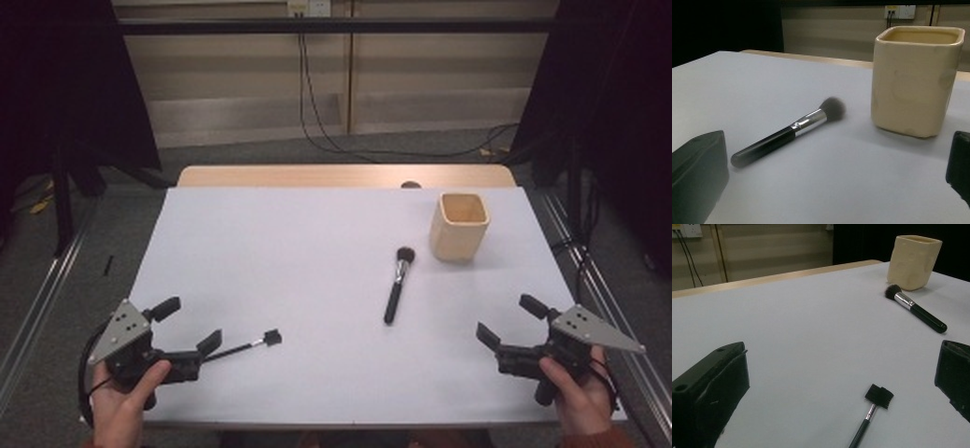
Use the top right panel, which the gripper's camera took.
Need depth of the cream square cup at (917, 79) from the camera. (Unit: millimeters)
Approximately 224 millimeters.
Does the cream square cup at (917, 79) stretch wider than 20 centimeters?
No.
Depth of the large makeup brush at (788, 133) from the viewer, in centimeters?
Approximately 27.3 centimeters.
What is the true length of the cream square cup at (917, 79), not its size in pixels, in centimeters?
Approximately 13.1 centimeters.
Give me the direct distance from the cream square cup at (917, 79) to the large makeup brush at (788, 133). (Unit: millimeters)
Approximately 152 millimeters.
